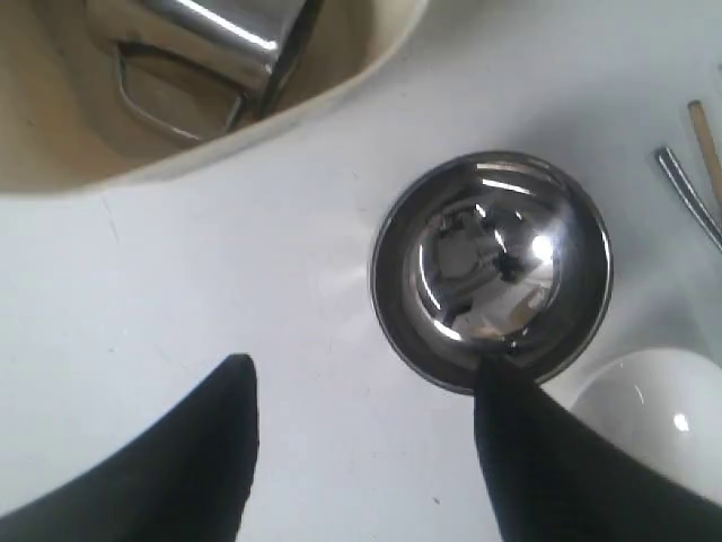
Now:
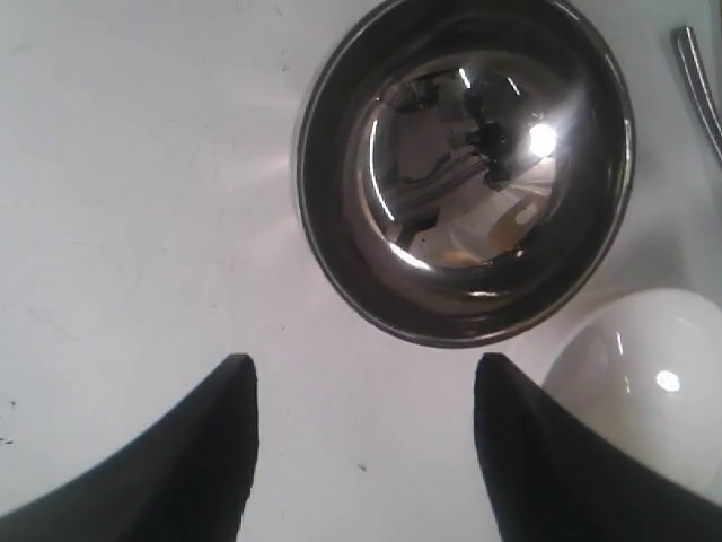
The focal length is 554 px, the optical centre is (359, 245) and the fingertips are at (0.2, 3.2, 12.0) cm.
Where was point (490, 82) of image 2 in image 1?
[499, 212]
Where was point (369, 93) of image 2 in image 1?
[418, 224]
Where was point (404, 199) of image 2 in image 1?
[446, 293]
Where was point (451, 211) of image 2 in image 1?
[481, 300]
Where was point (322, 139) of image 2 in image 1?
[386, 258]
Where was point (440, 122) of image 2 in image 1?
[467, 240]
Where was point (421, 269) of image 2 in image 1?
[462, 341]
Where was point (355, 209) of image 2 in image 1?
[412, 302]
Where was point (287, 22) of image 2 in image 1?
[362, 180]
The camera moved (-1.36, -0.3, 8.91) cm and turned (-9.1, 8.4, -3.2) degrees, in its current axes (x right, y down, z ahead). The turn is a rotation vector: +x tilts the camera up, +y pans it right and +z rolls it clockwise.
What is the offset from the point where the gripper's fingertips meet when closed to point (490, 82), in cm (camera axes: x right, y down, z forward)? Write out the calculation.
In image 1: (499, 212)
Lens distortion: small
Without the rotation = (499, 212) rotated by (9.1, -8.4, 3.2) degrees = (421, 130)
Disparity in x = 421 − 490 = -69 px
Pixels from centre = 421 − 359 = 62 px
Depth = (focal length × move right − pixels from centre × move ahead) / disparity = (554 × (-1.36) − 62 × 8.91) / (-69) = (-753.44 − 552.42) / (-69) = -1305.86 / (-69) = 18.9 cm
Right of the camera = (x − centre x) × depth / focal length = (490 − 359) × 18.9 / 554 = 4.5 cm
Down from the camera = (y − centre y) × depth / focal length = (82 − 245) × 18.9 / 554 = -5.6 cm
From the fingertips = (right, down, depth) − fingertips = (4.5, -5.6, 18.9) − (0.2, 3.2, 12.0) = (4.3, -8.8, 6.9) cm
If I closed now, would that point be between the fingertips? no
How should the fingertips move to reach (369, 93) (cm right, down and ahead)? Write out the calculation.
In image 1: (418, 224)
Lens distortion: small
Without the rotation = (418, 224) rotated by (9.1, -8.4, 3.2) degrees = (340, 136)
Disparity in y = 136 − 93 = 43 px
Pixels from centre = 136 − 245 = -109 px
Depth = (focal length × move down − pixels from centre × move ahead) / disparity = (554 × (-0.3) − (-109) × 8.91) / 43 = (-166.2 − (-971.19)) / 43 = 804.99 / 43 = 18.7 cm
Right of the camera = (x − centre x) × depth / focal length = (369 − 359) × 18.7 / 554 = 0.3 cm
Down from the camera = (y − centre y) × depth / focal length = (93 − 245) × 18.7 / 554 = -5.1 cm
From the fingertips = (right, down, depth) − fingertips = (0.3, -5.1, 18.7) − (0.2, 3.2, 12.0) = (0.1, -8.3, 6.7) cm
If I closed now, would that point be between the fingertips? no
